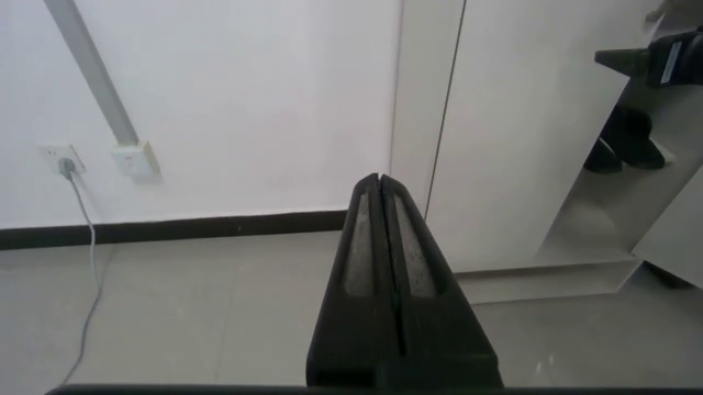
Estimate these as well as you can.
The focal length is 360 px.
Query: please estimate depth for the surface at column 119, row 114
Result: 60.9 cm
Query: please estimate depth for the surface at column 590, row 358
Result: 64.6 cm
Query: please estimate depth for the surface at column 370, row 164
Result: 72.9 cm
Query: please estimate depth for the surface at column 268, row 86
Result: 61.1 cm
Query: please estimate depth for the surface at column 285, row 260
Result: 77.3 cm
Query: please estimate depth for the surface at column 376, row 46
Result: 58.6 cm
